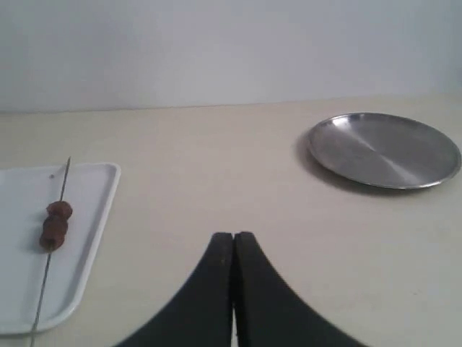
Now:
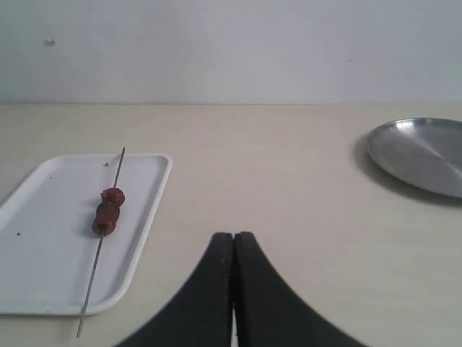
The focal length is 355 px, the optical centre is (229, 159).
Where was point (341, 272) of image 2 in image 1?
[286, 265]
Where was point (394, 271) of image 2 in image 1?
[333, 259]
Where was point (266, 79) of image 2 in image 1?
[213, 81]
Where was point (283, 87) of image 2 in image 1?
[229, 89]
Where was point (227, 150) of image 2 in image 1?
[177, 154]
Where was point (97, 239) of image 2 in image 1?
[46, 254]
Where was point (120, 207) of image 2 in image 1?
[67, 220]
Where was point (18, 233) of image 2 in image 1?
out of view
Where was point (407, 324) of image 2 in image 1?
[345, 307]
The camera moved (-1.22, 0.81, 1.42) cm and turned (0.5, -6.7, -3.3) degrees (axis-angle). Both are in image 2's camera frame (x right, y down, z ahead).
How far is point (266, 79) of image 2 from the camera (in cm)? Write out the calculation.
Match in image 1: (213, 81)
Lens distortion: small
Corrected for the turn = (213, 81) rotated by (-0.5, 6.7, 3.3) degrees = (259, 84)
Parallax in x = 259 - 266 = -7 px, too small to triangulate
Depth ≈ 64.5 cm
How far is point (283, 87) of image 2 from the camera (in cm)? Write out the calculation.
Match in image 1: (229, 89)
Lens distortion: small
Corrected for the turn = (229, 89) rotated by (-0.5, 6.7, 3.3) degrees = (275, 93)
Parallax in x = 275 - 283 = -8 px, too small to triangulate
Depth ≈ 65.1 cm
